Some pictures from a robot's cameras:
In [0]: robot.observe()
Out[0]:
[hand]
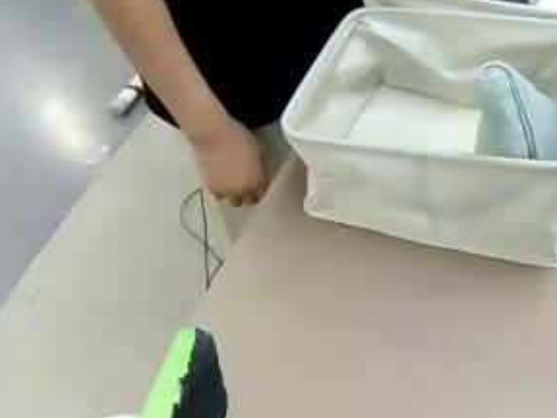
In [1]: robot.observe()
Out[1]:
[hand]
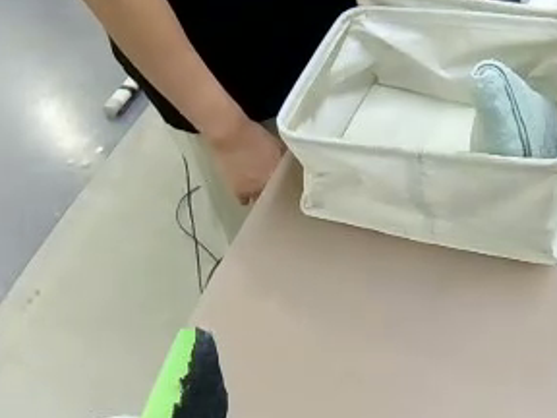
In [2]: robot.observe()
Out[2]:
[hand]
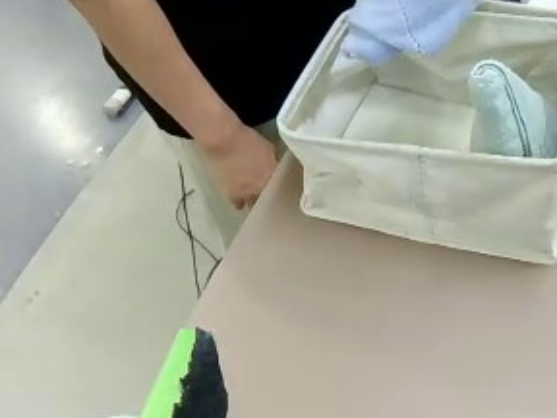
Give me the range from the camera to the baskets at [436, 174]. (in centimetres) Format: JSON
{"estimate_cm": 60.0}
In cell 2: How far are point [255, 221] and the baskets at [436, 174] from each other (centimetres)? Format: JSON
{"estimate_cm": 21.8}
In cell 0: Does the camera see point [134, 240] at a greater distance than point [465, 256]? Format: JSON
{"estimate": true}
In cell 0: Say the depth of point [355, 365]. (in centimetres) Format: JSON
{"estimate_cm": 61.4}
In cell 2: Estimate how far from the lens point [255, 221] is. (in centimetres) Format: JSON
{"estimate_cm": 74.0}
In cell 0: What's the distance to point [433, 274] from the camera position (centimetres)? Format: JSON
{"estimate_cm": 65.6}
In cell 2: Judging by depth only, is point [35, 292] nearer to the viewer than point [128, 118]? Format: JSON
{"estimate": true}
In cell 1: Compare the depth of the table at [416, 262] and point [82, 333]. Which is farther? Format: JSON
{"estimate": "point [82, 333]"}
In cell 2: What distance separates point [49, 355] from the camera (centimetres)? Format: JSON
{"estimate_cm": 175.1}
